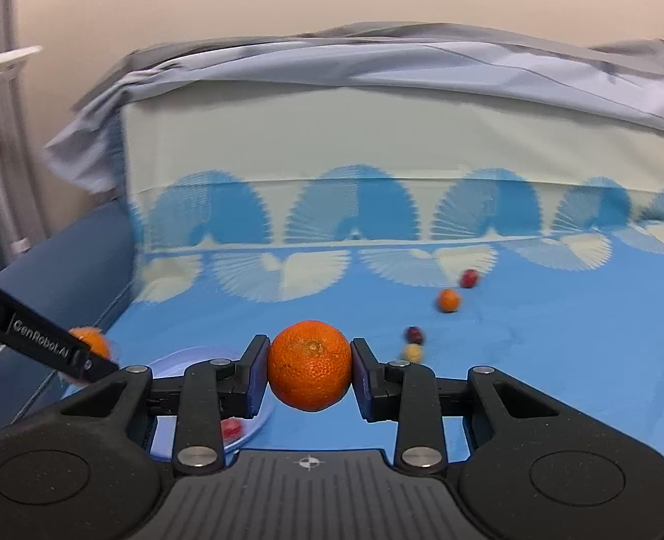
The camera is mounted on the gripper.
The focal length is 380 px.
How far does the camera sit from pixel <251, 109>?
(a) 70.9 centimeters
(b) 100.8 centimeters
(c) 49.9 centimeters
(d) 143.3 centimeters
(a) 70.9 centimeters
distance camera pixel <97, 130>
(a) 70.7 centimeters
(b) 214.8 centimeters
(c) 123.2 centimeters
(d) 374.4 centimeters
(a) 70.7 centimeters
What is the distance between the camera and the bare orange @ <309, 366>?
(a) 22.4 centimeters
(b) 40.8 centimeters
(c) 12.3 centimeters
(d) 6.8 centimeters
(c) 12.3 centimeters
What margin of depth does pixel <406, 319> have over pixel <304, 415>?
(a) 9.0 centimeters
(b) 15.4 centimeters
(b) 15.4 centimeters
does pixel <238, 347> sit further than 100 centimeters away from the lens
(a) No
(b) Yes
(a) No
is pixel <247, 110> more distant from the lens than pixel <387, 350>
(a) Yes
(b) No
(a) Yes
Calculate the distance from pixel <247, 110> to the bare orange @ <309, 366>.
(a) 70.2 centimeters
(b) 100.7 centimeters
(a) 70.2 centimeters
